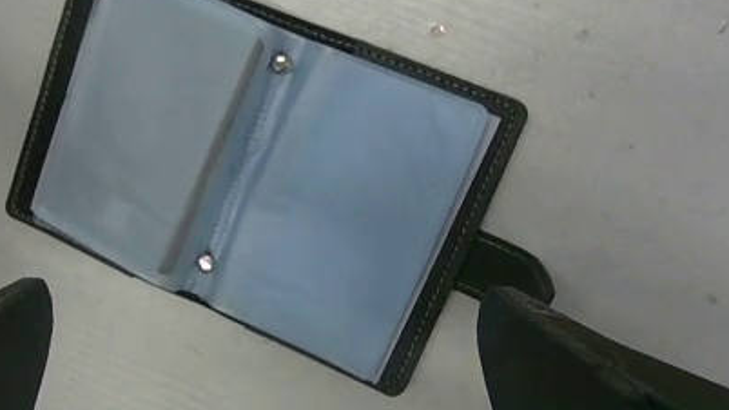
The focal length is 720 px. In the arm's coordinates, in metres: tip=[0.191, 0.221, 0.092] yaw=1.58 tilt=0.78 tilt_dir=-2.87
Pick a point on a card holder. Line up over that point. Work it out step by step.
Card holder: pixel (287, 175)
Where the gripper would land: (333, 230)
Offset right in the picture ≈ -0.016 m
Offset up in the picture ≈ 0.018 m
Picture right, in the arm's axes = (cos(yaw), sin(yaw)) = (cos(1.58), sin(1.58)) = (-0.009, 1.000)
Picture up, in the arm's axes = (-sin(yaw), cos(yaw)) = (-1.000, -0.009)
Move = offset right * picture right + offset up * picture up = -0.016 * (-0.009, 1.000) + 0.018 * (-1.000, -0.009) = (-0.018, -0.016) m
Goal = tip + move = (0.191, 0.221) + (-0.018, -0.016) = (0.173, 0.205) m
Length of the move = sqrt((-0.018)^2 + (-0.016)^2) = 0.024 m
Lined up to begin with (within 0.02 m)? 0.024 >= 0.02, so no
